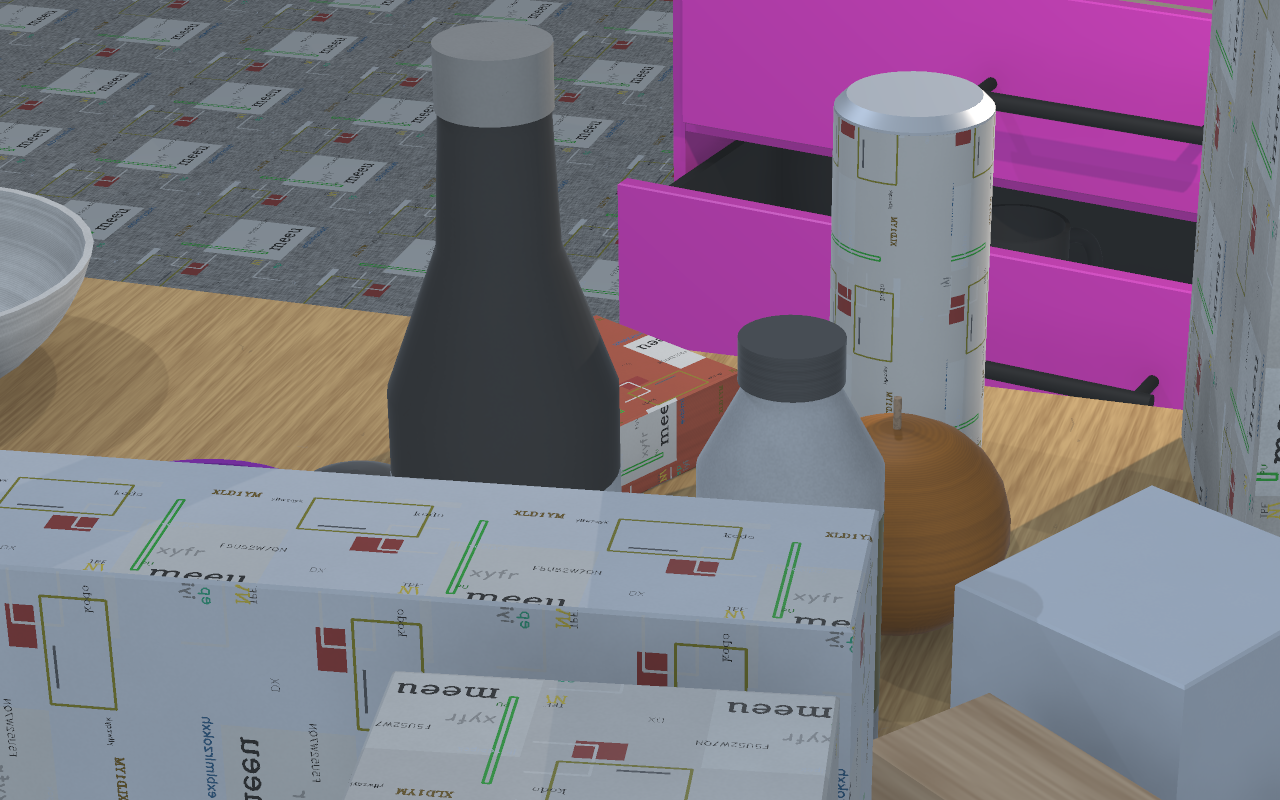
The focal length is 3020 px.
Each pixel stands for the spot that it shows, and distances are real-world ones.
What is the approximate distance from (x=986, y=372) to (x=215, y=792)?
3.834 ft

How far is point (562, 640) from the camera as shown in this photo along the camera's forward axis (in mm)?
643

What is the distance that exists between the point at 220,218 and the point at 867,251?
2.399 meters

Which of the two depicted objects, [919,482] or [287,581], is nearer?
[287,581]

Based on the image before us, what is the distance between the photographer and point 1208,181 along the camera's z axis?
1.001 metres

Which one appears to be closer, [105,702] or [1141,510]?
[105,702]

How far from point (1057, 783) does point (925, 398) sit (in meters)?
0.260

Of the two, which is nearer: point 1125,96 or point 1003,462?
point 1003,462

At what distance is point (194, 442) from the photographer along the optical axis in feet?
3.502

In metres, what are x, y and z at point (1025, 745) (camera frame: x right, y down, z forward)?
(0.100, 0.090, 0.786)

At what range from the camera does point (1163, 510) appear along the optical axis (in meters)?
0.866

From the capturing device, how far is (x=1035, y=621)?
81.0cm

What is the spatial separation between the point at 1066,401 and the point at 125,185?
96.66 inches

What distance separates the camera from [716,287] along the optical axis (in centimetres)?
191.4

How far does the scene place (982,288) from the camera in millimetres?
1008

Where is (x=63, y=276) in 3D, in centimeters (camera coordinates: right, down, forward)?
(-21.5, -4.6, 112.9)

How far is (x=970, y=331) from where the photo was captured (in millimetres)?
1008
